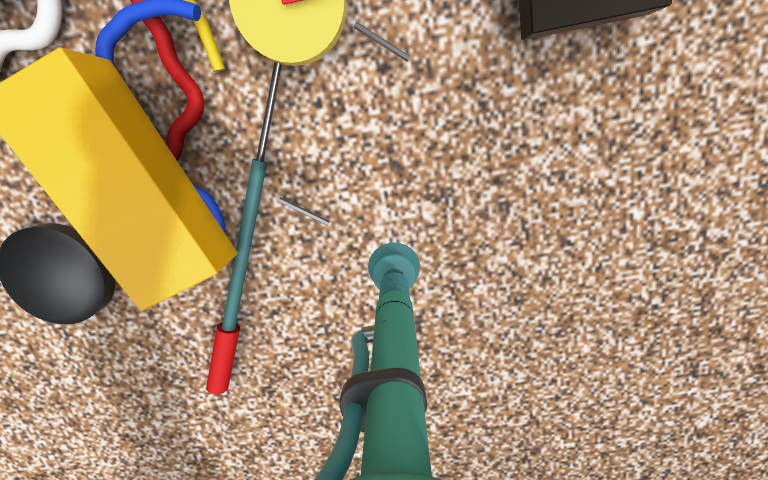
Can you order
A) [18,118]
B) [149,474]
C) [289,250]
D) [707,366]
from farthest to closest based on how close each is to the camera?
[149,474] → [707,366] → [289,250] → [18,118]

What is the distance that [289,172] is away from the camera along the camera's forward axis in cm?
40.6

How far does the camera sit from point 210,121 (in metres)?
0.39

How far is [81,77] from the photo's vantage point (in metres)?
0.30

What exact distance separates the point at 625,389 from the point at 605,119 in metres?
0.35

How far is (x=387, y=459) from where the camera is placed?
0.09 m

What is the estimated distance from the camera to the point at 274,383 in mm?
489

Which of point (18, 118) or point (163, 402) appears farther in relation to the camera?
point (163, 402)

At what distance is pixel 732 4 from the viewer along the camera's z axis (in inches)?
13.85

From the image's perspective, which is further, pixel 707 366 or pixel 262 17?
pixel 707 366

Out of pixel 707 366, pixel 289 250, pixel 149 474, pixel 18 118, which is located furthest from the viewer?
pixel 149 474

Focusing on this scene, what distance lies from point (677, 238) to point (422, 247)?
29.5cm

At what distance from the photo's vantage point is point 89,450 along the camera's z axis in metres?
0.53

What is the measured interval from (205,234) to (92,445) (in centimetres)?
42.1

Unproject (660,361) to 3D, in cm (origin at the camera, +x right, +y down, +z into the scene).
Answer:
(35.8, 15.7, 47.1)

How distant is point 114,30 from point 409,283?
1.209ft

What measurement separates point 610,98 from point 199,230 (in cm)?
43.9

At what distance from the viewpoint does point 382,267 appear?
0.21 meters

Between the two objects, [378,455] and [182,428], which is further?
[182,428]

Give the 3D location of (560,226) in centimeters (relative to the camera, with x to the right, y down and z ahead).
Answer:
(20.4, -1.6, 41.9)

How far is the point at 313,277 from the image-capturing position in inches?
17.43

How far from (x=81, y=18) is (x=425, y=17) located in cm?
34.3

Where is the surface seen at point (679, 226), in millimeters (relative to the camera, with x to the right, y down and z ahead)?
(339, -15, 417)
